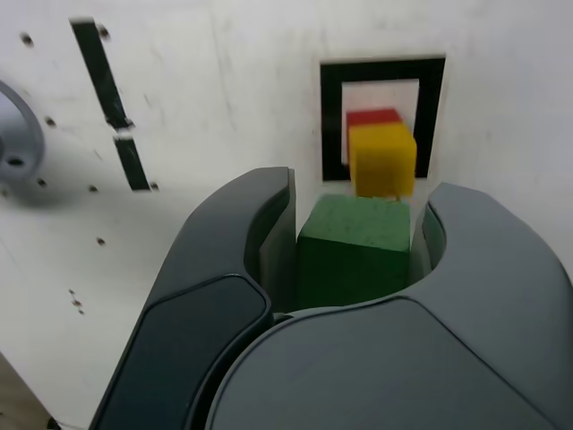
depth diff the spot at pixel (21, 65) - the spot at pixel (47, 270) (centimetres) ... -12.7
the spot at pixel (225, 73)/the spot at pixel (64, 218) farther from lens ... spot at pixel (64, 218)
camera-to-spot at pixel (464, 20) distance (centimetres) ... 25.4
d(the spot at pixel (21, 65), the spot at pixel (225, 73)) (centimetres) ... 17.0
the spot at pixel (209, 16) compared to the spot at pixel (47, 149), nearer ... spot at pixel (209, 16)
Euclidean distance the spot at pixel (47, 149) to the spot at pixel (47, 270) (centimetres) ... 16.6
